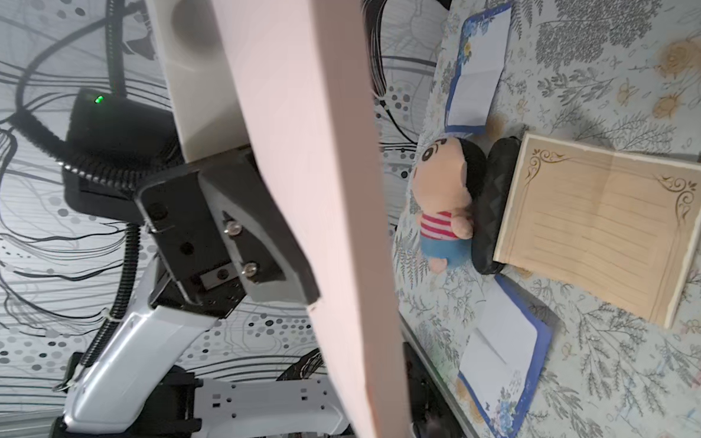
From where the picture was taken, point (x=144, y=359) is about 38 cm away.
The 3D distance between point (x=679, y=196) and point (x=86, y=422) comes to 55 cm.
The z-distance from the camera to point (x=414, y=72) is 76 cm.
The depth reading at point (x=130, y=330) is 36 cm.
